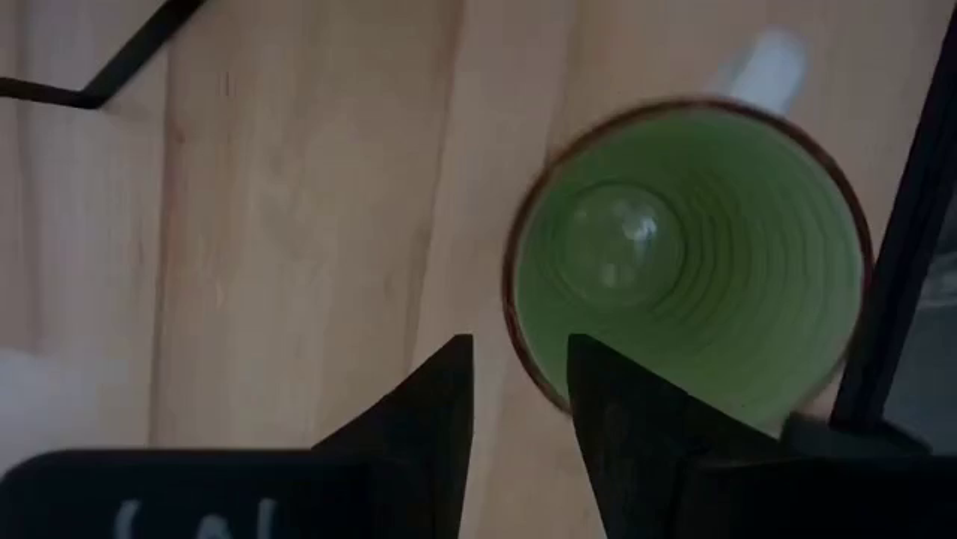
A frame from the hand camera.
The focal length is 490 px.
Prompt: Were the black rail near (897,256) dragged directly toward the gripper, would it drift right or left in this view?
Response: left

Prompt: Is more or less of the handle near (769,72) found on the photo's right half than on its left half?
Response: more

